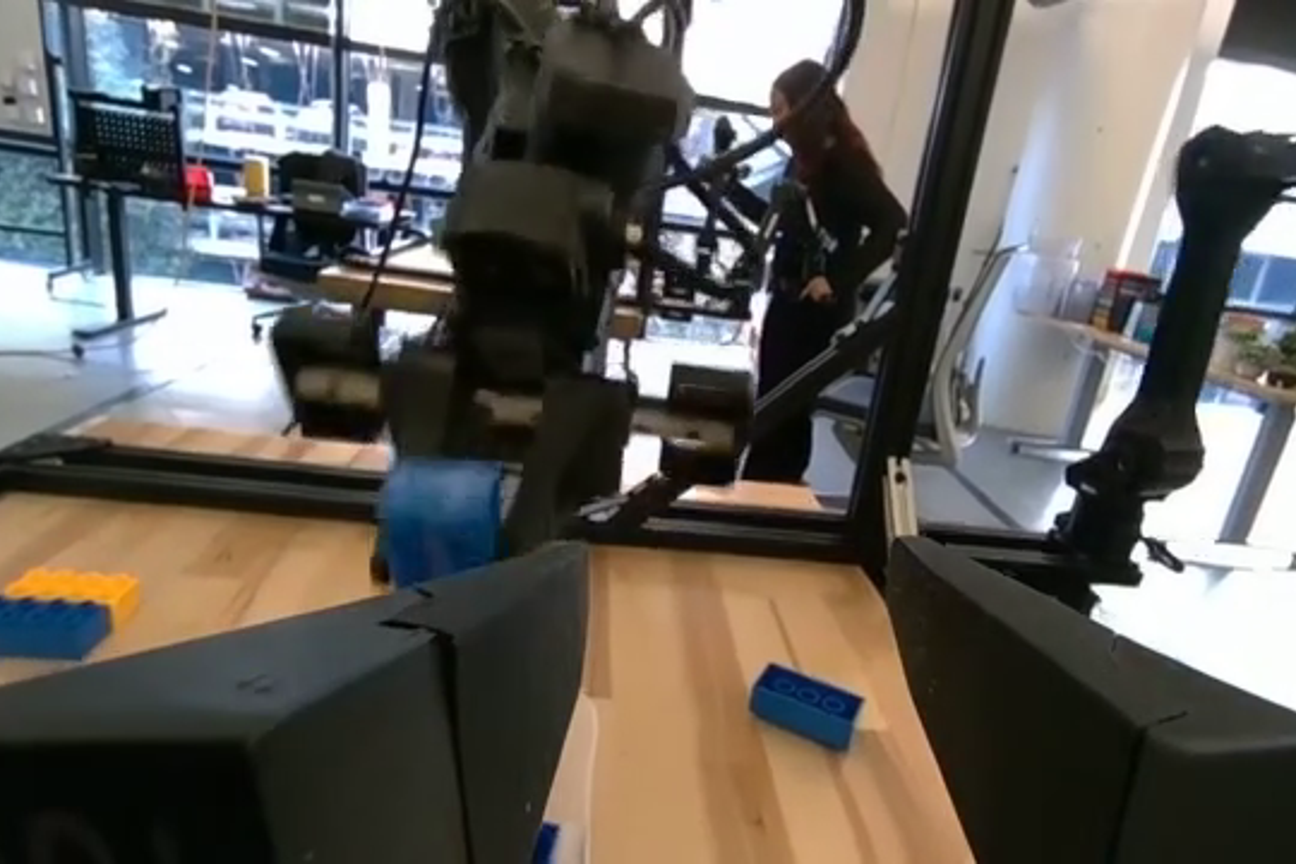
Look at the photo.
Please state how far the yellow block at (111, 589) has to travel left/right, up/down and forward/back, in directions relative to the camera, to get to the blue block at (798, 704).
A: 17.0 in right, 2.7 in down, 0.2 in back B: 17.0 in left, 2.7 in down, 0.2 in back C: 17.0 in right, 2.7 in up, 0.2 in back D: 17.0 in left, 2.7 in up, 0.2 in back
A: 17.0 in right, 2.7 in down, 0.2 in back
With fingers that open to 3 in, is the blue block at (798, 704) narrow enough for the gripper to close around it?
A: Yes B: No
A: Yes
